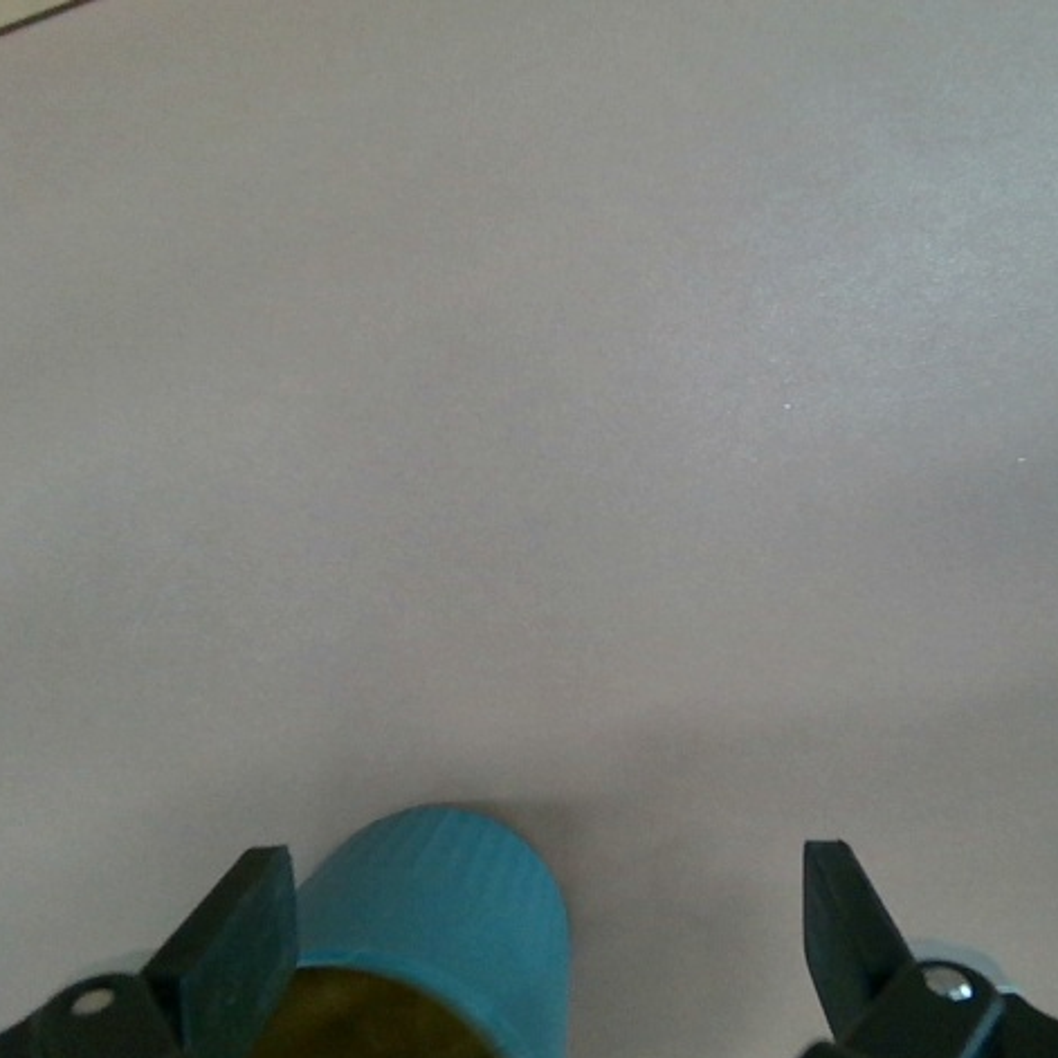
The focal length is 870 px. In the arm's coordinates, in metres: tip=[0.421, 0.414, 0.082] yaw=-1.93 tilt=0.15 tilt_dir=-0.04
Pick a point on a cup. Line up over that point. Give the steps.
Cup: at (439, 928)
Going straight down, the gripper lands at: (581, 761)
Gap right in the image: about -0.028 m
Gap up in the image: about -0.023 m
Image right, in the arm's axes = (cos(yaw), sin(yaw)) = (cos(-1.93), sin(-1.93)) = (-0.352, -0.936)
Image up, in the arm's axes = (-sin(yaw), cos(yaw)) = (0.936, -0.352)
Move = gap right * image right + gap up * image up = -0.028 * (-0.352, -0.936) + (-0.023) * (0.936, -0.352) = (-0.012, 0.034) m
Goal = tip + move = (0.421, 0.414) + (-0.012, 0.034) = (0.409, 0.448) m
Distance to move = sqrt((-0.012)^2 + 0.034^2) = 0.036 m
Lined up before moving (within 0.02 m)? 0.036 >= 0.02, so no
